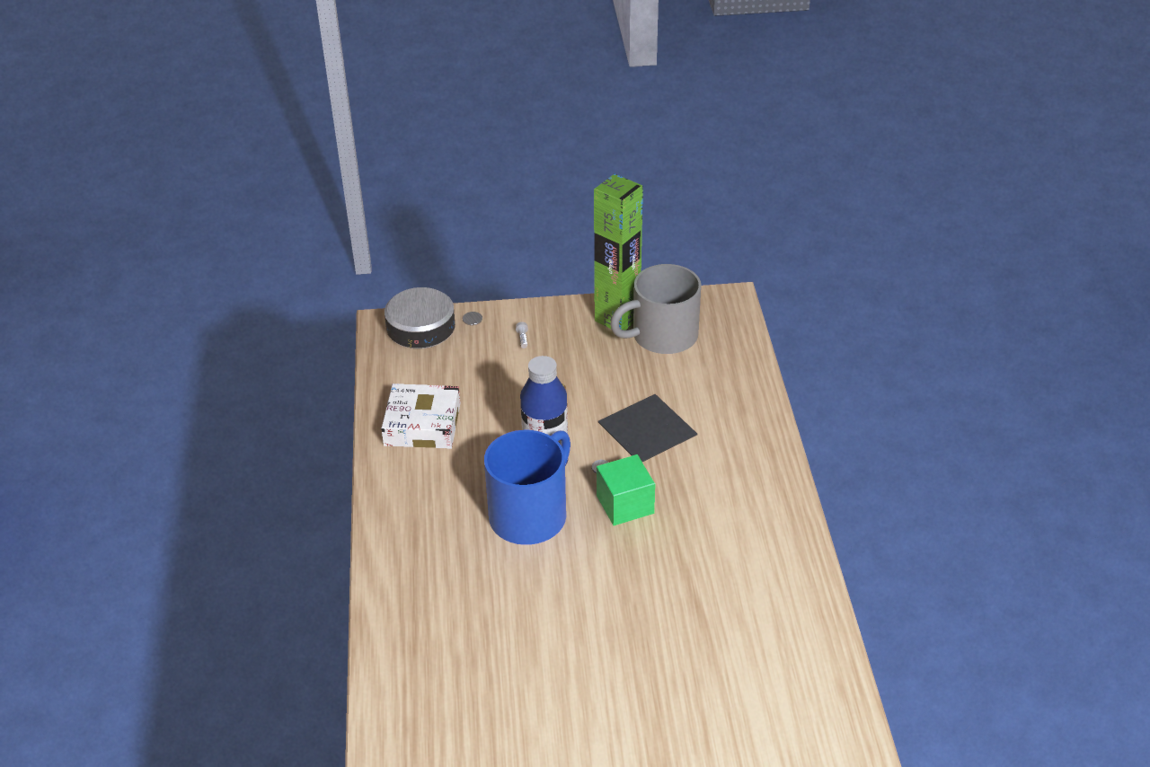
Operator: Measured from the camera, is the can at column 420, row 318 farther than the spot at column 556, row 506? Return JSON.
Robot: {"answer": true}
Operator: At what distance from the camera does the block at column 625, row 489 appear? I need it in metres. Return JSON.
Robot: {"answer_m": 1.51}
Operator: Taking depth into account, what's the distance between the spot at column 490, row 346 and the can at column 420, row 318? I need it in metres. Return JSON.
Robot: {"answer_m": 0.09}
